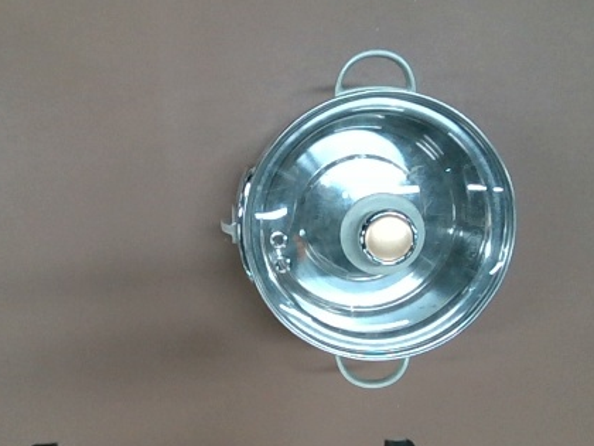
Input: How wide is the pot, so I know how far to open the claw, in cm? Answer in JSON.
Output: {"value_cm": 24.0}
